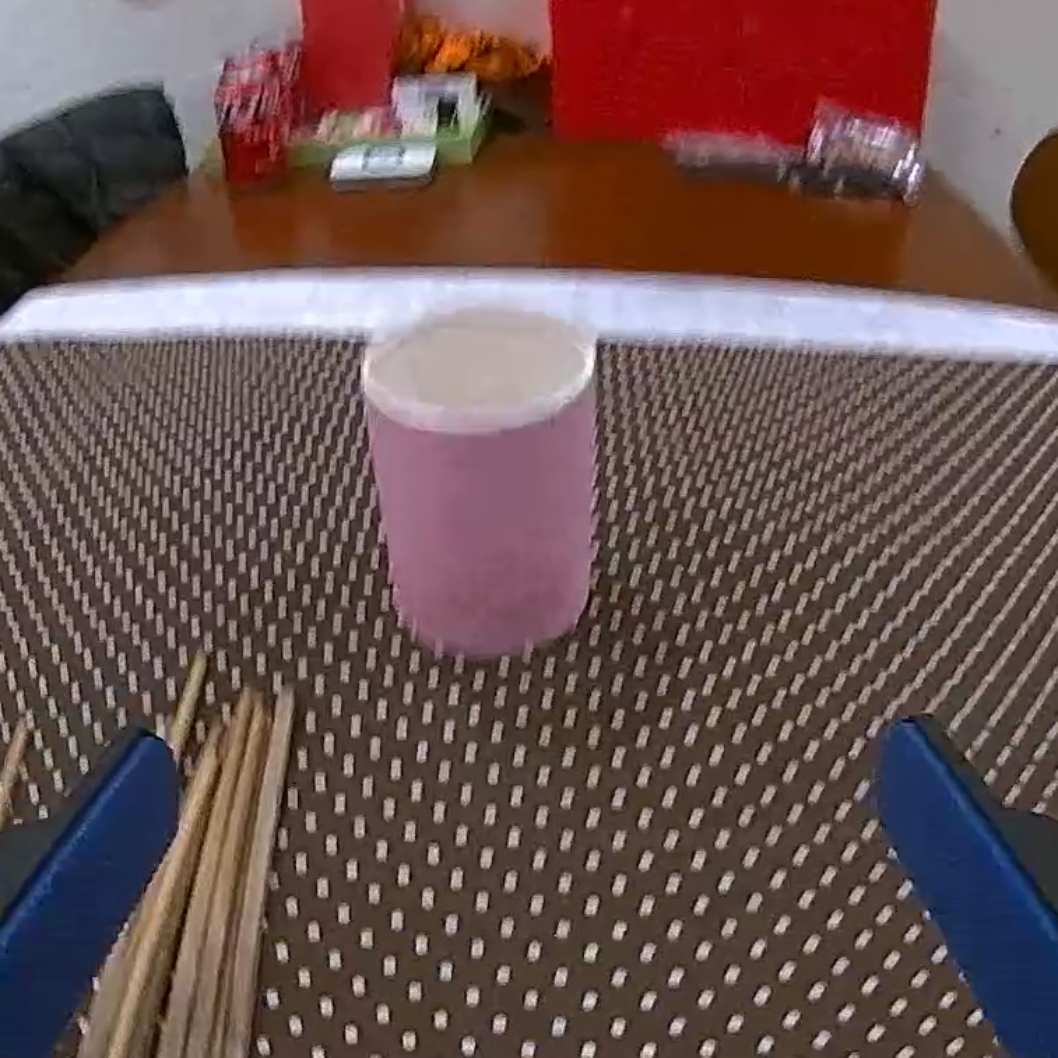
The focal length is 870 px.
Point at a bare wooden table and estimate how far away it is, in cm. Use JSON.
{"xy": [566, 225], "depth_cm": 67.6}
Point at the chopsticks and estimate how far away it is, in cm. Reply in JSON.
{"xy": [189, 966], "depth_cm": 22.2}
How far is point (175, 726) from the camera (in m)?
0.295
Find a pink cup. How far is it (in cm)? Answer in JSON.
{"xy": [482, 491], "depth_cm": 28.2}
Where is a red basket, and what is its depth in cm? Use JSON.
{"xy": [734, 16], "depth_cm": 76.2}
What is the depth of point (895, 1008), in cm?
21.3
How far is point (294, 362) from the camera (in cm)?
50.3
